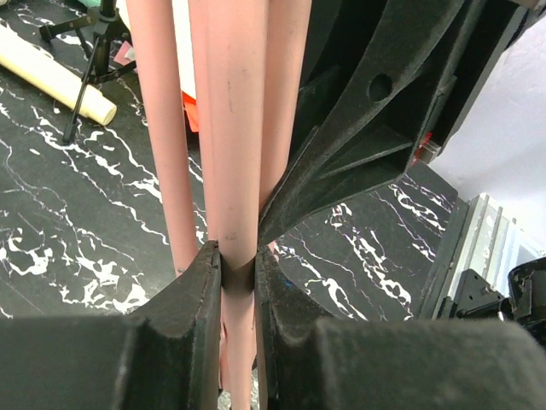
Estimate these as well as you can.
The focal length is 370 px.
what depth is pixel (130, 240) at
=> I'd say 0.335 m.
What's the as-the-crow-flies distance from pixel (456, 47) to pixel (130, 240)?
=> 0.296 m or so.
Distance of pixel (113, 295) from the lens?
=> Roughly 0.302 m.
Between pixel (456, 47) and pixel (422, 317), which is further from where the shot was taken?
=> That's pixel (422, 317).
